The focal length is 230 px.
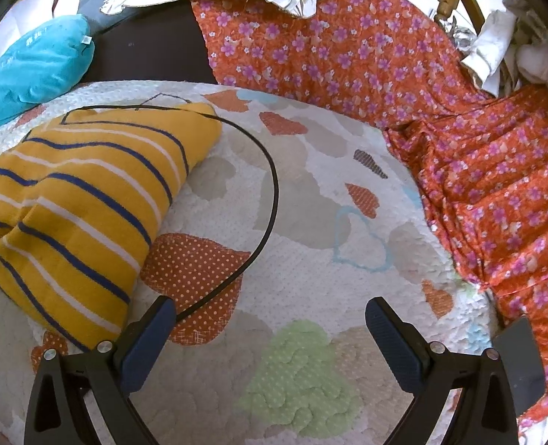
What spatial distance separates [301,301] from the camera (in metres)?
0.18

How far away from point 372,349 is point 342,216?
0.16 m

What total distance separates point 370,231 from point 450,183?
0.28 metres

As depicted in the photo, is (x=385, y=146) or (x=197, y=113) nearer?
(x=197, y=113)

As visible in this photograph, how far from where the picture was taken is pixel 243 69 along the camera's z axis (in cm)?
41.6

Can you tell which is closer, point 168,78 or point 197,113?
point 197,113

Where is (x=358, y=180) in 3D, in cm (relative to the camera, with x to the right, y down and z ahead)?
(12.9, -6.6, 33.0)

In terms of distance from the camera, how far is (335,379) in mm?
136

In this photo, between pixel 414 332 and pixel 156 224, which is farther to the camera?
pixel 156 224

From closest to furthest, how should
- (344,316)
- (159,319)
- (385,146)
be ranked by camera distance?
1. (159,319)
2. (344,316)
3. (385,146)

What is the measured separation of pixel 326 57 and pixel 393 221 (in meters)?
0.37

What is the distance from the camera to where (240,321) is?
0.15 metres

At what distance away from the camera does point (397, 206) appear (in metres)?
0.33

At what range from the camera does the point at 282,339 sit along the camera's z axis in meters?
0.15

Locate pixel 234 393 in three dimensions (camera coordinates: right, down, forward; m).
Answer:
(-0.024, 0.107, 0.113)

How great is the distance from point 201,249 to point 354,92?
47.7cm

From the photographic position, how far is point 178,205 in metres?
0.20

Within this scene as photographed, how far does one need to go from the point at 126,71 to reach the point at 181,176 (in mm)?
468

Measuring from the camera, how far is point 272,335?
0.490ft

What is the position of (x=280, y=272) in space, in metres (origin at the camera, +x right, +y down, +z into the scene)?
(0.005, 0.042, 0.189)

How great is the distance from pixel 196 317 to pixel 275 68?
487 millimetres

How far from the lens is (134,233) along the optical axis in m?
0.12

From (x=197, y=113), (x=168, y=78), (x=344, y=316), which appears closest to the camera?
(x=344, y=316)
